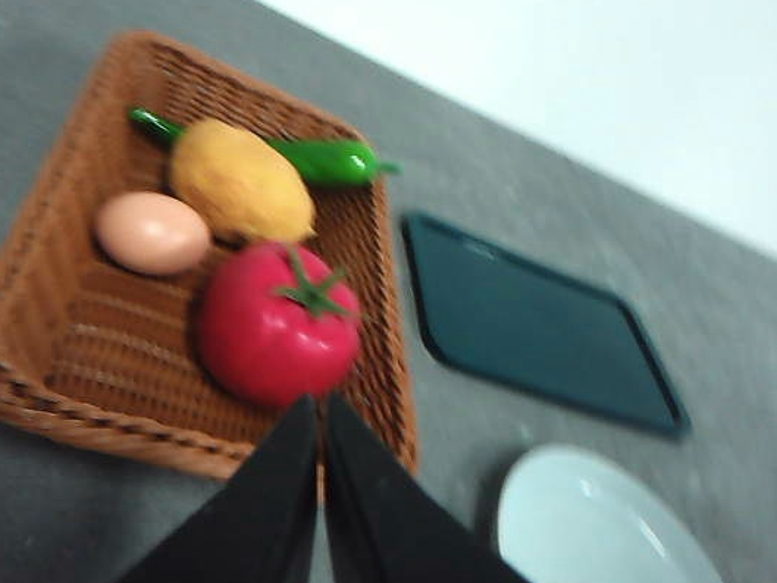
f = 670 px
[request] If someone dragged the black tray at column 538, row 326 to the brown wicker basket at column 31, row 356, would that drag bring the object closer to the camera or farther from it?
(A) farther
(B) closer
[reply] B
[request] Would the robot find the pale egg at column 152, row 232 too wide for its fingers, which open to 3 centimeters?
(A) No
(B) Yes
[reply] B
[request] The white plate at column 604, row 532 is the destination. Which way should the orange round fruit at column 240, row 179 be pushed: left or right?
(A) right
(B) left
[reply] A
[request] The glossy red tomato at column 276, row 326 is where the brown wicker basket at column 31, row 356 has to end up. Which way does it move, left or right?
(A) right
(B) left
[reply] A
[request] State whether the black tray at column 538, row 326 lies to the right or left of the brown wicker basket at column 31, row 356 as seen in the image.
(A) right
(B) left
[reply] A
